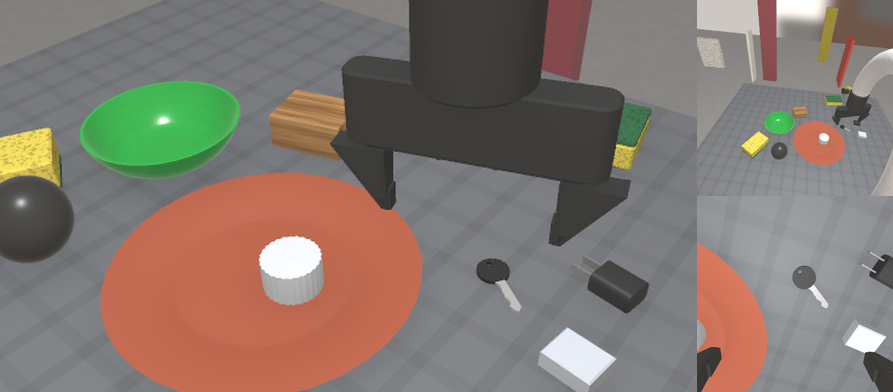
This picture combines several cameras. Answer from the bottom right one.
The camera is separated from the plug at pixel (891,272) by 16.4 cm.
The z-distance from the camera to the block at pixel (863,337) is 19.1 cm.
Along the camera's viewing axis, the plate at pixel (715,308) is 18.7 cm out.
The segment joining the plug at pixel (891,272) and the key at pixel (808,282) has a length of 7.8 cm.
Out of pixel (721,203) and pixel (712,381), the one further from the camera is pixel (712,381).
